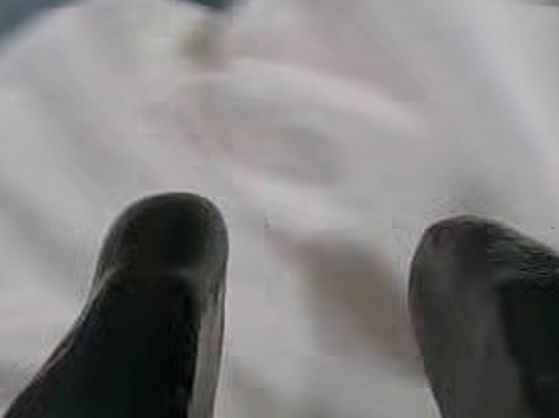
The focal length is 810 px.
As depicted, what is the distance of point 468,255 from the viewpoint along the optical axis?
3.51 inches

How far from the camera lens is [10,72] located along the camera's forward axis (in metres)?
0.255

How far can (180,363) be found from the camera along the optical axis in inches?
2.63

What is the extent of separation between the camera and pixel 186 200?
0.328ft

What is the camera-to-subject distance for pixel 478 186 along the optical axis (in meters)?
0.143

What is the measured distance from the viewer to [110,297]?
7.5cm

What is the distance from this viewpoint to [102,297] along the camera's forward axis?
7.6 cm
